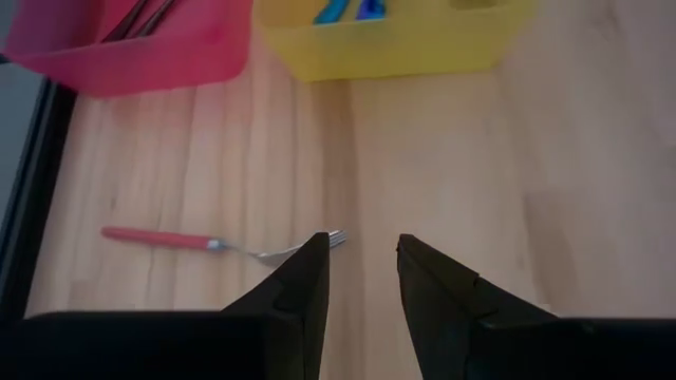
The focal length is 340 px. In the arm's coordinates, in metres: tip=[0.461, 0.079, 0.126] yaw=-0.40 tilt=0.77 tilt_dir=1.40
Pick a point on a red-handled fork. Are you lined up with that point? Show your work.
Red-handled fork: at (202, 243)
Where the gripper would land if lowered vertically: (398, 295)
Error right in the picture: about -0.139 m
Error up in the picture: about 0.038 m
Picture right, in the arm's axes = (cos(yaw), sin(yaw)) = (cos(-0.40), sin(-0.40)) = (0.921, -0.389)
Picture up, in the arm's axes = (-sin(yaw), cos(yaw)) = (0.389, 0.921)
Move = error right * picture right + error up * picture up = -0.139 * (0.921, -0.389) + 0.038 * (0.389, 0.921) = (-0.113, 0.089) m
New position = tip + move = (0.461, 0.079) + (-0.113, 0.089) = (0.348, 0.168) m
Distance to move = sqrt((-0.113)^2 + 0.089^2) = 0.144 m
Lined up (within 0.02 m)? 0.144 >= 0.02, so no
